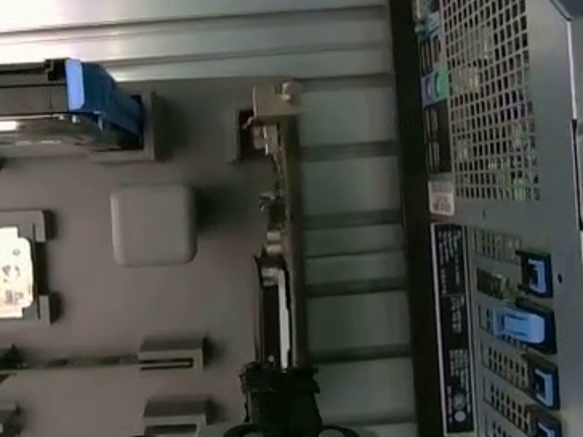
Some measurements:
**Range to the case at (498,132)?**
~261 millimeters

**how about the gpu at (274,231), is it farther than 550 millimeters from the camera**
no

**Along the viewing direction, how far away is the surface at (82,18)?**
~350 millimeters

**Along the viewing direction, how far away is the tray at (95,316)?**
~353 millimeters

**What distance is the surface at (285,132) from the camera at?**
~279 millimeters

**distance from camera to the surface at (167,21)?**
~356 millimeters

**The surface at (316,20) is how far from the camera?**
~362 millimeters

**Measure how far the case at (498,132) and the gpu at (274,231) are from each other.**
~106 millimeters

